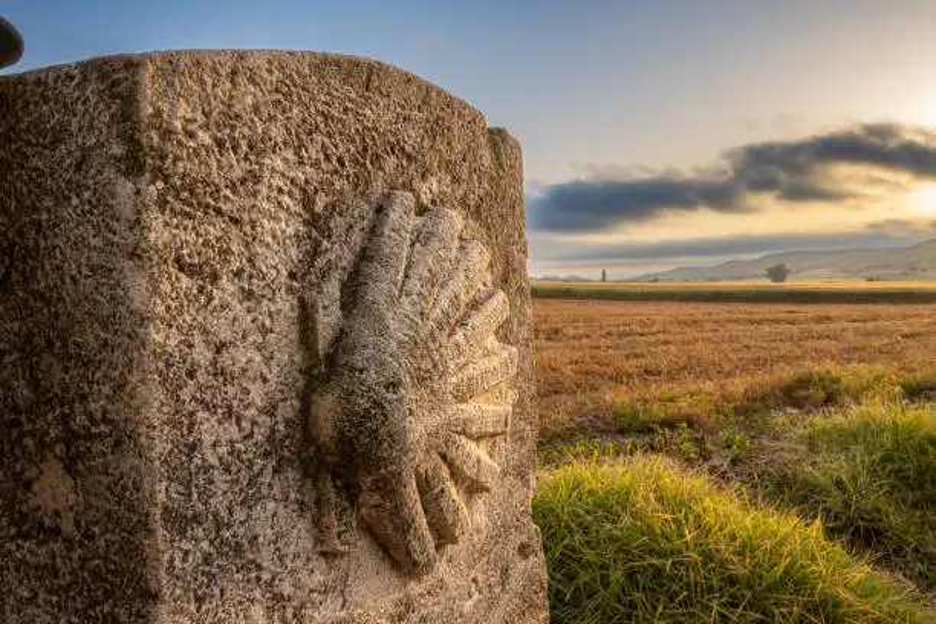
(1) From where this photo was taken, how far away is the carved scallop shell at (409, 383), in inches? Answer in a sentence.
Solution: From the lens, the carved scallop shell at (409, 383) is about 31.0 in away.
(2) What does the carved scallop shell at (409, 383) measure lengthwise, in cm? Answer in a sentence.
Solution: Measured end to end, the carved scallop shell at (409, 383) is approximately 24.0 cm.
